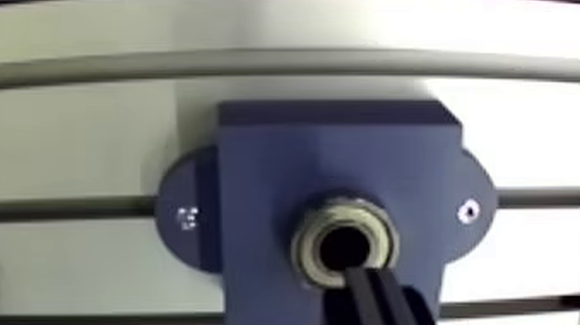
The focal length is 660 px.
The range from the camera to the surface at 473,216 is 22.5 cm.
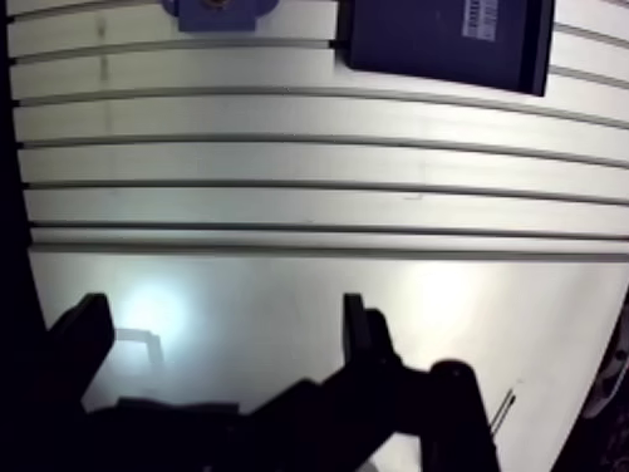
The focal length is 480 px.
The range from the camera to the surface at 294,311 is 56.4 cm.
